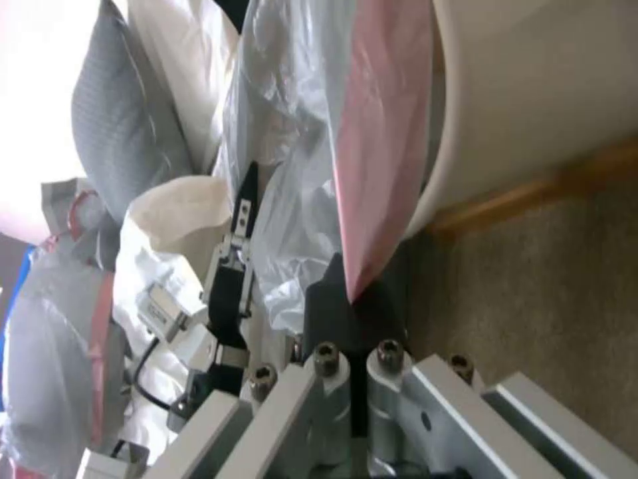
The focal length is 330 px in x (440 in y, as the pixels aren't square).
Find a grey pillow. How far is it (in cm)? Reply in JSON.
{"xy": [127, 134], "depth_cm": 62.5}
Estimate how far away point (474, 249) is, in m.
0.70
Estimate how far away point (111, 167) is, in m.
0.65
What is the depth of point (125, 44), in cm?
61.6
